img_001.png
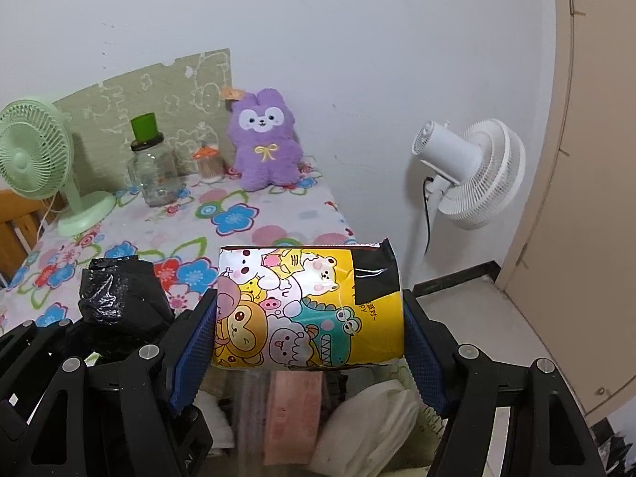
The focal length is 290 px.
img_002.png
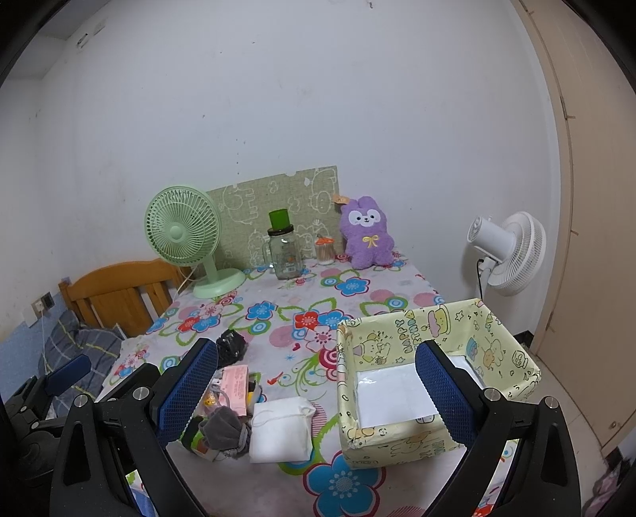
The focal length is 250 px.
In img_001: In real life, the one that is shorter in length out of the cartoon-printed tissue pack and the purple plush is the cartoon-printed tissue pack.
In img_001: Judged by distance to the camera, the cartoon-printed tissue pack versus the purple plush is closer.
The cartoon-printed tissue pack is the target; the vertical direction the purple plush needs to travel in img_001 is down.
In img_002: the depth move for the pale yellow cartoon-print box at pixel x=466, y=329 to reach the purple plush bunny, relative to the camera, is farther
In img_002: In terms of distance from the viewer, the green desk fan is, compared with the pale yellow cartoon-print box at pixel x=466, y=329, farther.
